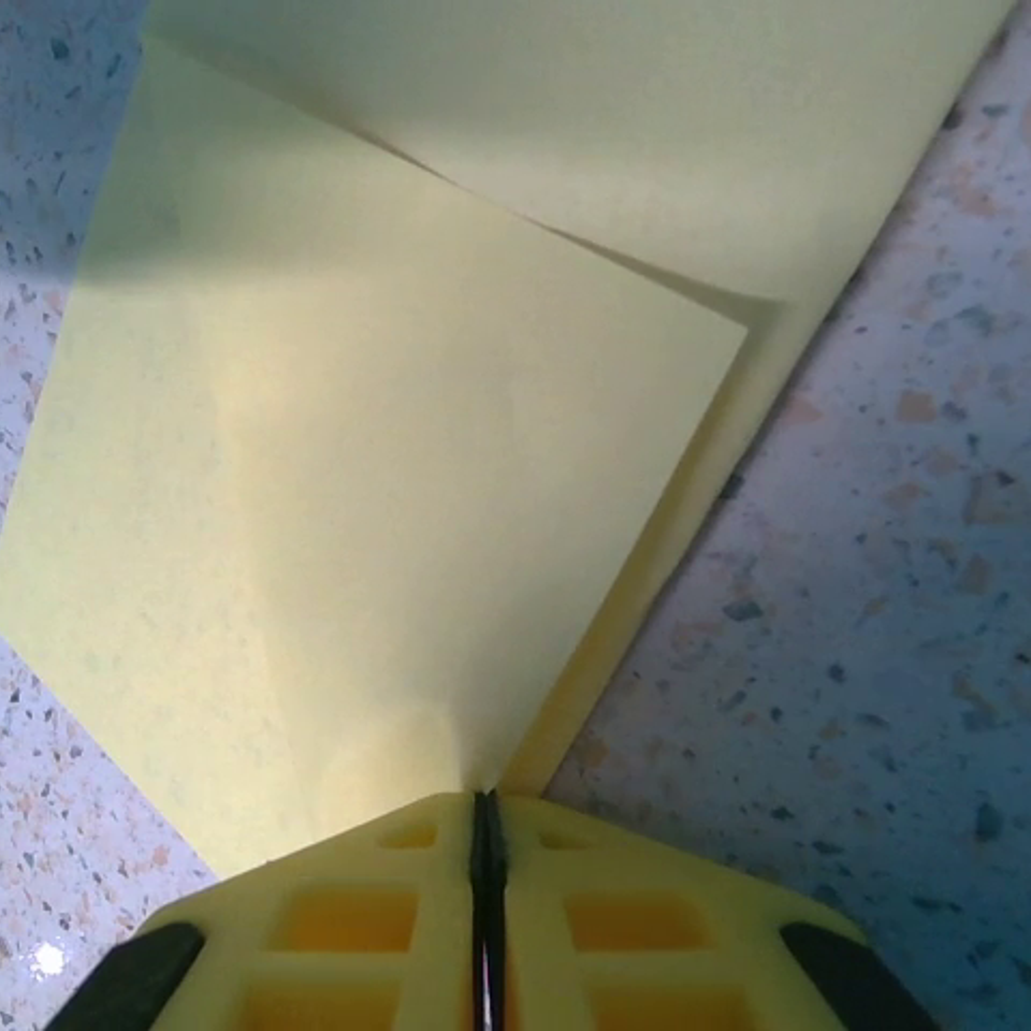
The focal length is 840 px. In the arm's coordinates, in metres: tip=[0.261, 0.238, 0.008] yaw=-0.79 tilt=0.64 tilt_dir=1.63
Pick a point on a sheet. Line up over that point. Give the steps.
Sheet: at (389, 538)
Going straight down, the gripper lands at: (496, 830)
Error right in the image ≈ -0.012 m
Error up in the image ≈ 0.033 m
Image right, in the arm's axes = (cos(yaw), sin(yaw)) = (cos(-0.79), sin(-0.79)) = (0.704, -0.710)
Image up, in the arm's axes = (-sin(yaw), cos(yaw)) = (0.710, 0.704)
Move = error right * image right + error up * image up = -0.012 * (0.704, -0.710) + 0.033 * (0.710, 0.704) = (0.015, 0.032) m
New position = tip + move = (0.261, 0.238) + (0.015, 0.032) = (0.276, 0.270) m
Distance to move = sqrt(0.015^2 + 0.032^2) = 0.035 m
Lined up before moving (within 0.02 m)? 0.035 >= 0.02, so no
